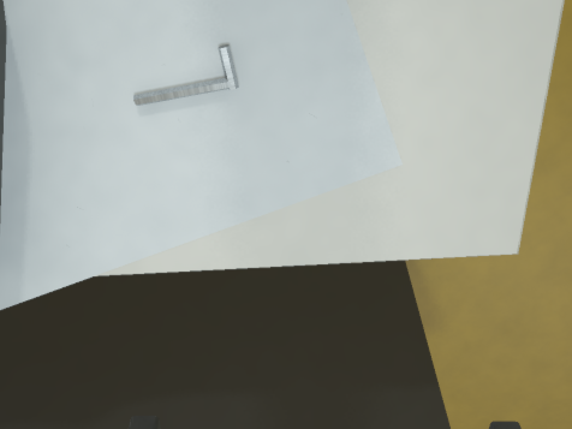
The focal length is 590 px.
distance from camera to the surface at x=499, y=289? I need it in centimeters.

It's about 123.6 centimeters away.

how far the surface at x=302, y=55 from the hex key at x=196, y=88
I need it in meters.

0.065 meters or so.

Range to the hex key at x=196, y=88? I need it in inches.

Somewhere near 14.1 inches.

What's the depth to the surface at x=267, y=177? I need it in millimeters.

Somewhere near 395 millimeters.

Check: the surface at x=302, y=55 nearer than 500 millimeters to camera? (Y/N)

Y.

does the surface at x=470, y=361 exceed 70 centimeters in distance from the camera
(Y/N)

Y.

